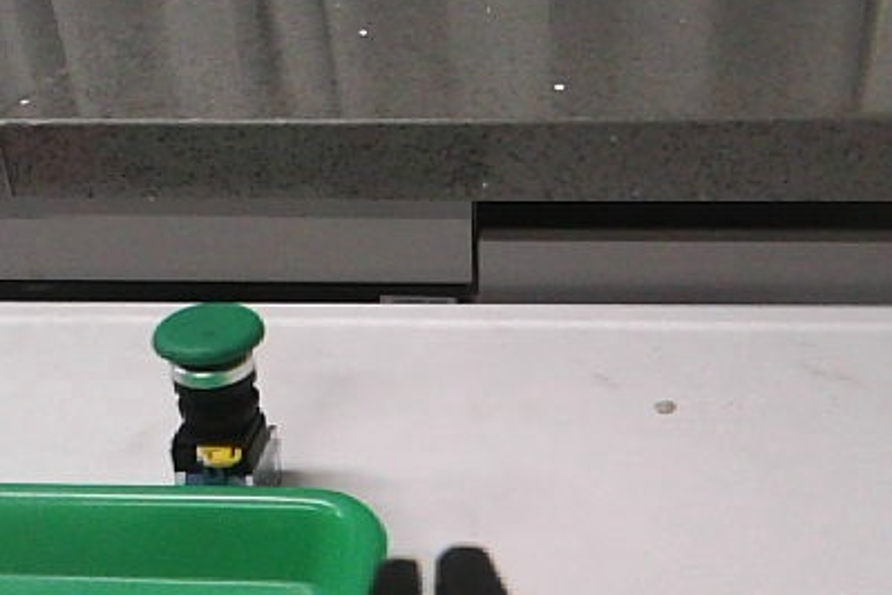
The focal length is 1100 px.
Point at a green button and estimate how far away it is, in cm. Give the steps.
Location: (213, 334)
Opposite edges: (155, 336), (262, 336)
Size in pixels = 262 - 155 = 107 px
True size ≈ 3.6 cm
Depth = focal length × true size / size in pixels = 1100 × 3.6 / 107 = 37.0 cm
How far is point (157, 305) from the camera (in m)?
0.569
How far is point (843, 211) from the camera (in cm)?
52.4
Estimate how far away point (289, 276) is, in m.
0.565
